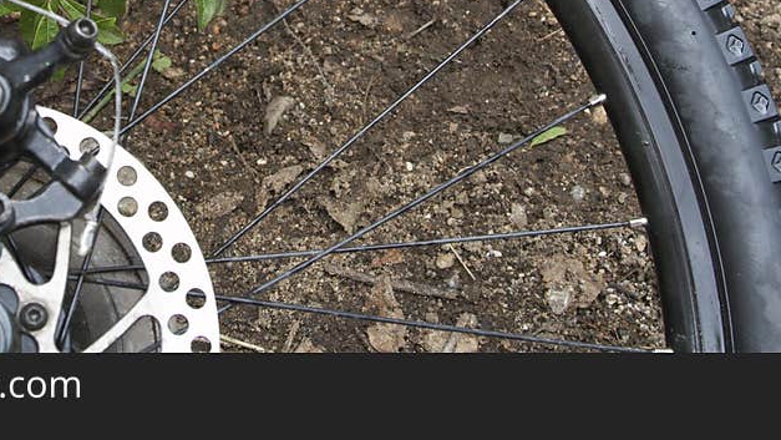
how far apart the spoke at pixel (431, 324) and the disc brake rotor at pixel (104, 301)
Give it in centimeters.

Close to 12.5 cm.

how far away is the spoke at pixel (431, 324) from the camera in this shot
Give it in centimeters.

65.2 cm or so.

